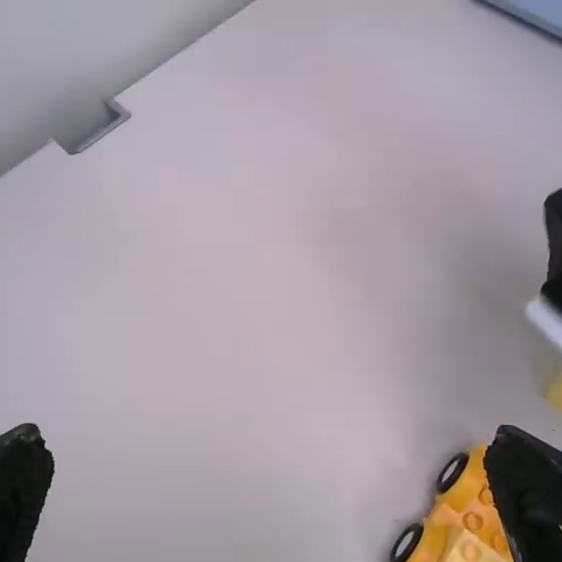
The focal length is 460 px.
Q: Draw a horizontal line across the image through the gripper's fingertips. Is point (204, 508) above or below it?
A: below
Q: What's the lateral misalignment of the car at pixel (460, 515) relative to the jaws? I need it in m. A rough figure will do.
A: right: 0.11 m
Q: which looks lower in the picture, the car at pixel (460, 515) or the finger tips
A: the car at pixel (460, 515)
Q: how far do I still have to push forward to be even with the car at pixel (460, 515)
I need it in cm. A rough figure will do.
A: approximately 9 cm
